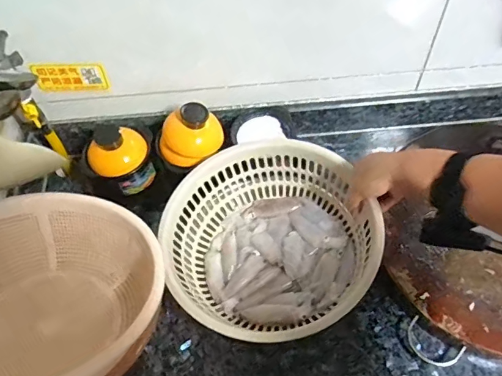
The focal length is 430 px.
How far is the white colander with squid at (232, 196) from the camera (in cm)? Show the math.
Endpoints: (158, 241), (385, 241)
True span ≈ 30.8 cm
Span in pixels = 385 - 158 = 227 px
Distance from the camera = focal length × true span / span in pixels = 430 × 30.8 / 227 = 58.3 cm
